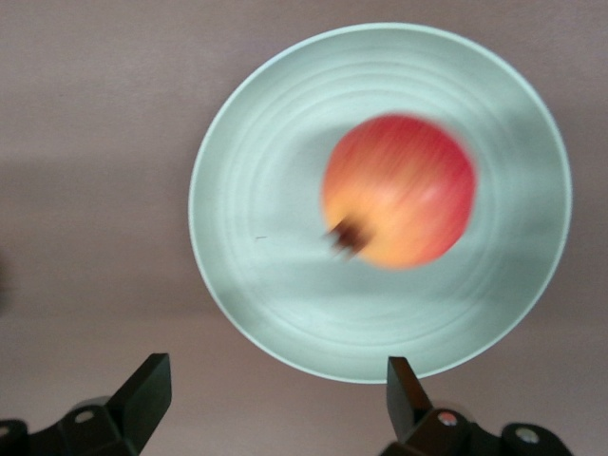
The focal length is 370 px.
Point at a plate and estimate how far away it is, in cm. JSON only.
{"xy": [330, 315], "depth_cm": 26.3}
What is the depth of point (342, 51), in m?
0.203
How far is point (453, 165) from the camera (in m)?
0.171
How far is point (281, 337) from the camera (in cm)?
26.1
